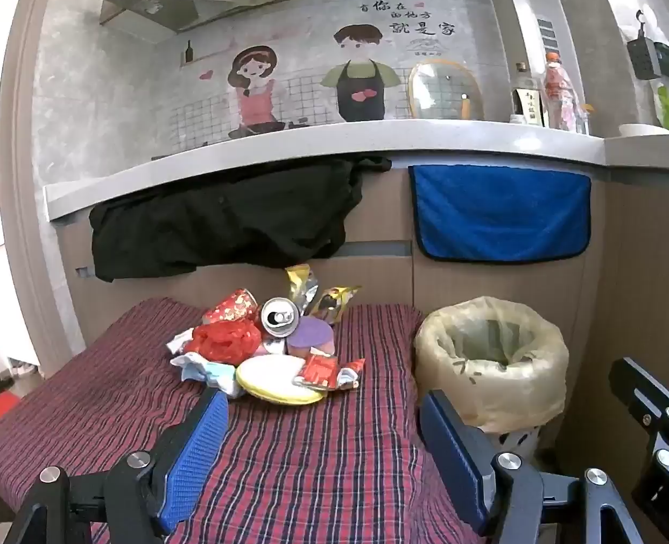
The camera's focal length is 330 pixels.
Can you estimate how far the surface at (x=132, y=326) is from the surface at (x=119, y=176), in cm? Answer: The distance separating the surface at (x=119, y=176) and the surface at (x=132, y=326) is roughly 33.8 centimetres.
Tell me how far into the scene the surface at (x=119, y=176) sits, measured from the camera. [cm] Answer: Relative to the camera, the surface at (x=119, y=176) sits at a depth of 61.1 centimetres.
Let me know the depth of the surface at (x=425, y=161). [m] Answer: In camera coordinates, the surface at (x=425, y=161) has a depth of 0.544 metres.
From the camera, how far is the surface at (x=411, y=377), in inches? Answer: The depth of the surface at (x=411, y=377) is 15.9 inches.
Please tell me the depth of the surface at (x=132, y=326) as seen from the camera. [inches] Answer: In camera coordinates, the surface at (x=132, y=326) has a depth of 23.0 inches.
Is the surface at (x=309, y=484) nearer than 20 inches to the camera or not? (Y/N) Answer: Y
